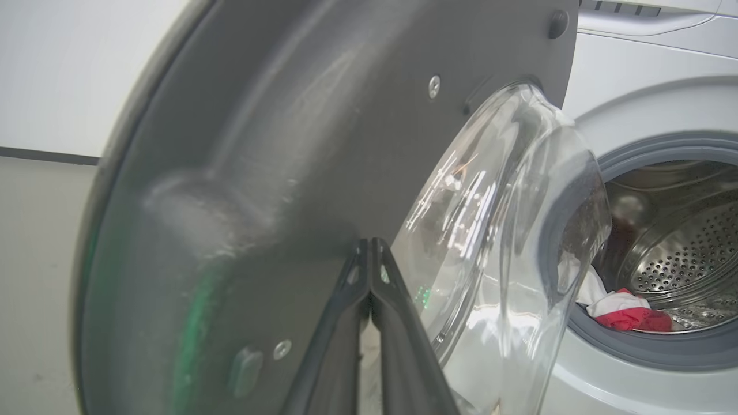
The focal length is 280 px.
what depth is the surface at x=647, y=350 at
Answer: ~15.8 in
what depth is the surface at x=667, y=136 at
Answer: ~13.0 in
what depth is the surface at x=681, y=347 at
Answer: ~15.0 in
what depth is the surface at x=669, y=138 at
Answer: ~13.0 in
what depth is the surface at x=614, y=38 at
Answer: ~12.6 in
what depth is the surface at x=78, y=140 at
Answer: ~26.7 in
